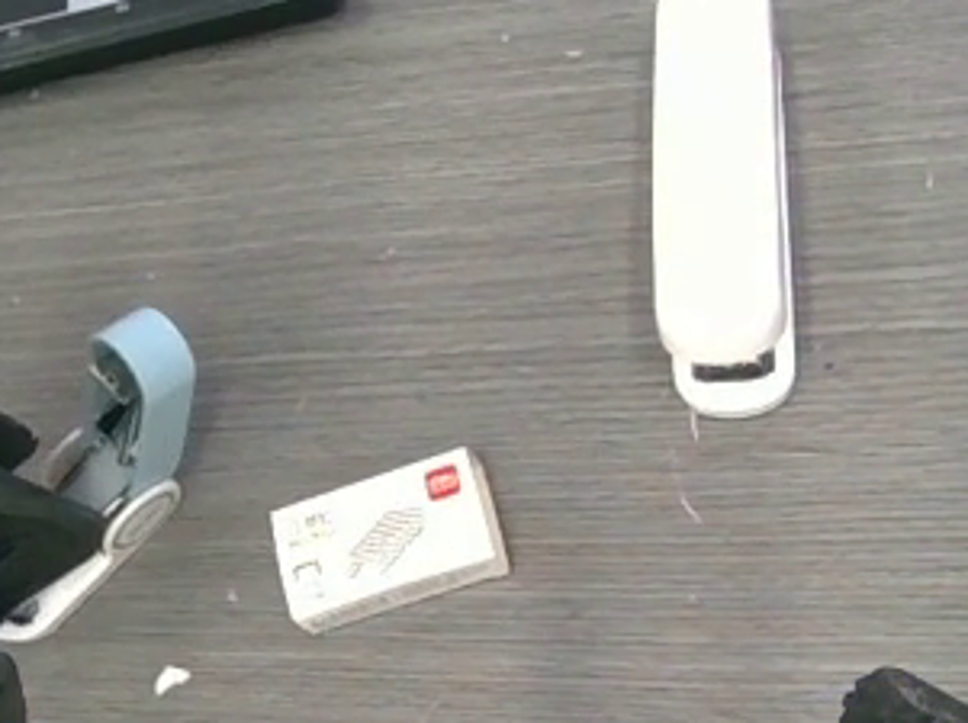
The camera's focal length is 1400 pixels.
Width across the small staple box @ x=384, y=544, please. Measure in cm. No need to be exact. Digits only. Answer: 3
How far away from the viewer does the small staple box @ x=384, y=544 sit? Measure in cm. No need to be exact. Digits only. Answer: 34
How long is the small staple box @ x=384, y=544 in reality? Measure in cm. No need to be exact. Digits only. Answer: 6
